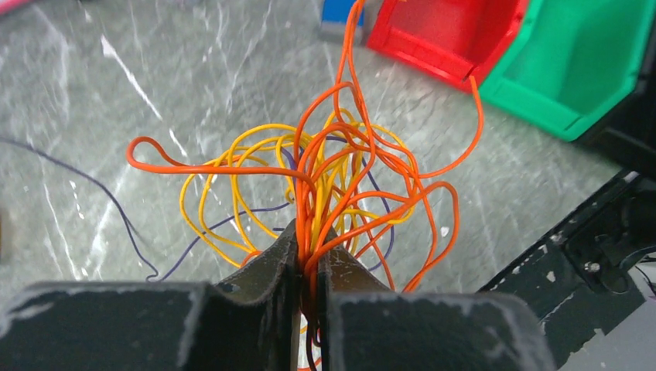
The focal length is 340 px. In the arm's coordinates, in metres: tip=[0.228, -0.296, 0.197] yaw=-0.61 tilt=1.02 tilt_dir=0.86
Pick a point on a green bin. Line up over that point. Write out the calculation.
Green bin: at (563, 75)
Spot straight below the gripper: (292, 227)
Error right in the image ≈ 0.310 m
Error up in the image ≈ 0.179 m
Image right, in the arm's axes = (cos(yaw), sin(yaw)) = (cos(-0.61), sin(-0.61)) = (0.820, -0.573)
Image up, in the arm's axes = (-sin(yaw), cos(yaw)) = (0.573, 0.820)
Move = error right × image right + error up × image up = 0.310 × (0.820, -0.573) + 0.179 × (0.573, 0.820) = (0.357, -0.031) m
New position = tip + move = (0.228, -0.296) + (0.357, -0.031) = (0.585, -0.327) m
Distance to move = √(0.357² + (-0.031)²) = 0.358 m
Lined up before moving (within 0.02 m)? 0.358 ≥ 0.02, so no
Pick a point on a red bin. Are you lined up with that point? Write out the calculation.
Red bin: at (449, 36)
Spot straight below the gripper: (292, 227)
Error right in the image ≈ 0.170 m
Error up in the image ≈ 0.213 m
Image right, in the arm's axes = (cos(yaw), sin(yaw)) = (cos(-0.61), sin(-0.61)) = (0.820, -0.573)
Image up, in the arm's axes = (-sin(yaw), cos(yaw)) = (0.573, 0.820)
Move = error right × image right + error up × image up = 0.170 × (0.820, -0.573) + 0.213 × (0.573, 0.820) = (0.261, 0.077) m
New position = tip + move = (0.228, -0.296) + (0.261, 0.077) = (0.489, -0.219) m
Distance to move = √(0.261² + 0.077²) = 0.272 m
Lined up (within 0.02 m)? 0.272 ≥ 0.02, so no
